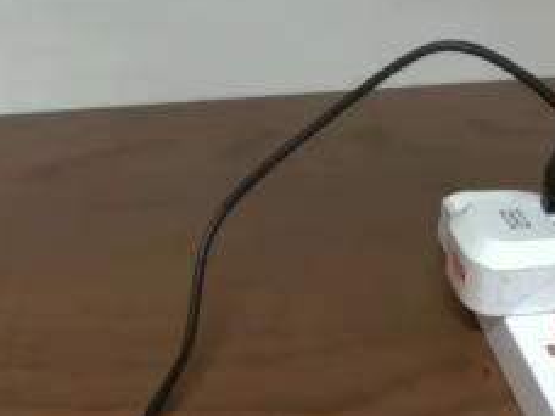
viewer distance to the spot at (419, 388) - 343 mm
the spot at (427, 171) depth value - 507 mm
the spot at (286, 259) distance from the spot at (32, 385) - 151 mm
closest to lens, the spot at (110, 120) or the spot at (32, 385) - The spot at (32, 385)
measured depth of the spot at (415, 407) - 333 mm
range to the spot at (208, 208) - 478 mm
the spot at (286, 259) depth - 429 mm
